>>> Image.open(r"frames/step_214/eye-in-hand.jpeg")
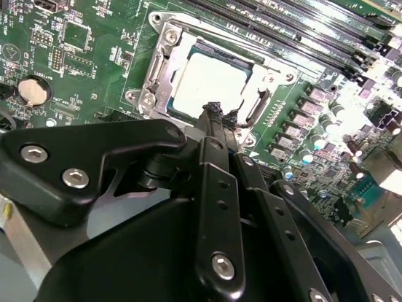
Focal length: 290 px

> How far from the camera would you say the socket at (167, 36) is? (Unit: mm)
174
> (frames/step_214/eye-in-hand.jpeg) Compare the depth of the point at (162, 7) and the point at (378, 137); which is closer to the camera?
point at (162, 7)
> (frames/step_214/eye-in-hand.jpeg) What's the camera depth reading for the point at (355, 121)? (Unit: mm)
211
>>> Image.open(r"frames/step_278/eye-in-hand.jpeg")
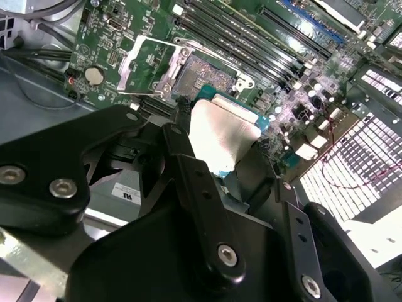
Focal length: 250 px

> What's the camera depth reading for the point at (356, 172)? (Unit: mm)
250
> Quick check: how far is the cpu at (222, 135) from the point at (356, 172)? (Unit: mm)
179
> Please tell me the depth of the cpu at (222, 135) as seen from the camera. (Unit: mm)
148
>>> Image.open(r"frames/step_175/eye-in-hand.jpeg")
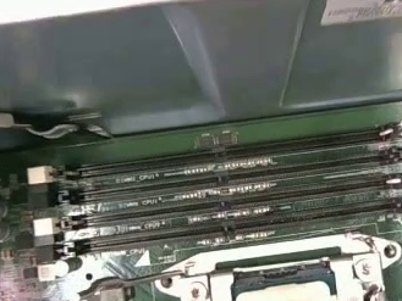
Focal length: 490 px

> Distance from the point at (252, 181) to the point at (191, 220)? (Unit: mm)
30
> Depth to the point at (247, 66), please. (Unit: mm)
134
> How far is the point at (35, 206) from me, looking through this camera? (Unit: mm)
195
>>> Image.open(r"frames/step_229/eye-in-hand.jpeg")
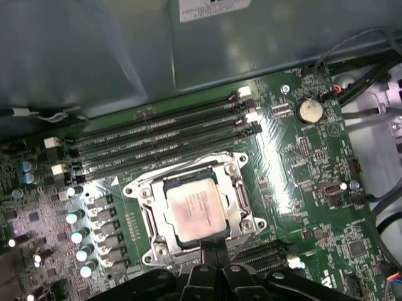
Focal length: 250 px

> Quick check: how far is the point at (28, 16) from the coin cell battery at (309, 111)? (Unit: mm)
193
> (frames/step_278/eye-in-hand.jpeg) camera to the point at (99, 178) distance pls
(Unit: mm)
99
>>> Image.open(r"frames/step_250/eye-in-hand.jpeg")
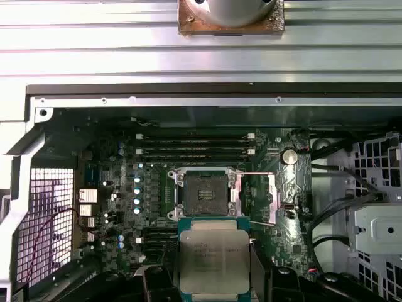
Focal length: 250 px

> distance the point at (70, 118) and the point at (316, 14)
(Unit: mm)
368
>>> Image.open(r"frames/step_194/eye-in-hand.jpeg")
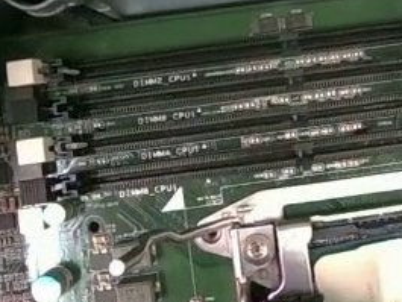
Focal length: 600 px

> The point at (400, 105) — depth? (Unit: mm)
165
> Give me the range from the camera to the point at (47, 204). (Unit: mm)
157
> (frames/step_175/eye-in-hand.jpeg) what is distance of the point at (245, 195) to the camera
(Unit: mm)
202
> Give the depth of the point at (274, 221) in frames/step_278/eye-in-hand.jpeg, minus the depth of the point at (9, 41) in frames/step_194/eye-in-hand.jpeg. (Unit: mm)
-77
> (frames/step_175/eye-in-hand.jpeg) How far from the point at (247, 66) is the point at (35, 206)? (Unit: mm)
107
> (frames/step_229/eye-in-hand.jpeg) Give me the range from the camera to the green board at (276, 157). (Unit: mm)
207
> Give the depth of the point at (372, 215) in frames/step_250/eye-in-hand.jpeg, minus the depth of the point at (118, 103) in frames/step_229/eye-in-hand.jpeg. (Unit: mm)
60
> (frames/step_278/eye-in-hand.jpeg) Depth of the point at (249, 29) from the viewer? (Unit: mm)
252
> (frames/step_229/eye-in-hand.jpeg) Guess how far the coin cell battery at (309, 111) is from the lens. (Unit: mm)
205
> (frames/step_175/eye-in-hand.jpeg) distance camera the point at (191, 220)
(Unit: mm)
204
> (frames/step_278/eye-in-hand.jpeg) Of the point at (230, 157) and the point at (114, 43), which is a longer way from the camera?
point at (114, 43)
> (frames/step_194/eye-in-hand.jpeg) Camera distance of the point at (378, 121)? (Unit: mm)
166
